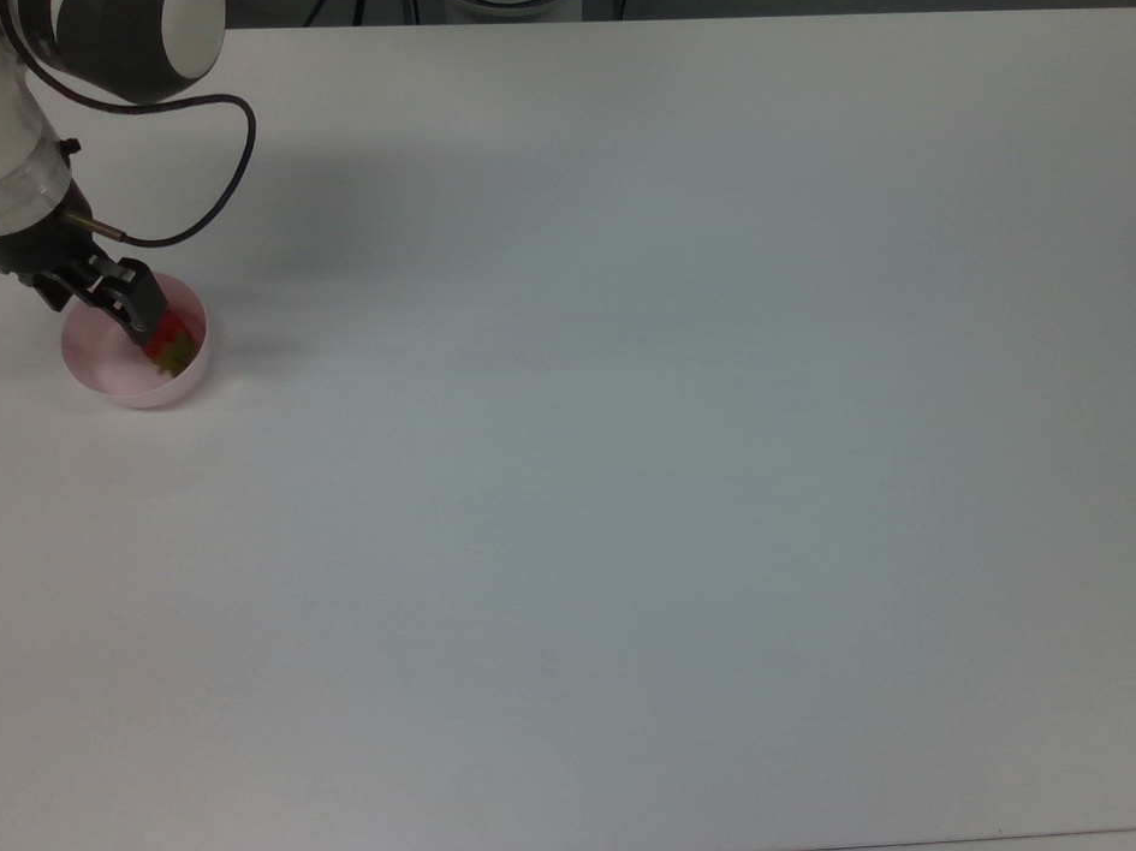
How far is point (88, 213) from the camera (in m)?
0.722
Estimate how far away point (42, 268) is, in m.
0.709
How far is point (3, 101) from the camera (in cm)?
59.8
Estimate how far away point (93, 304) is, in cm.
76.8
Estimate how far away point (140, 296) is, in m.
0.759
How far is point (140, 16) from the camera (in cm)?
57.2
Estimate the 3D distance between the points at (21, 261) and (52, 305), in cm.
14.3
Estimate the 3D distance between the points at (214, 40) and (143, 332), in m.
0.278
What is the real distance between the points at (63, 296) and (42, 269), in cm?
13.8
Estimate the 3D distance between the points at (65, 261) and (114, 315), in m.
0.073
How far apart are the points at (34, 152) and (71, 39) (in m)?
0.086
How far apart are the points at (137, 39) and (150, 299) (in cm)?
23.8
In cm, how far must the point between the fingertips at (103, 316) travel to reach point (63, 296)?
3.5
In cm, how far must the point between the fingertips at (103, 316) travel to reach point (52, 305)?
3.8
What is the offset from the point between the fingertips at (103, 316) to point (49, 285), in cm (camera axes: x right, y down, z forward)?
-3.2, -2.2, -2.0
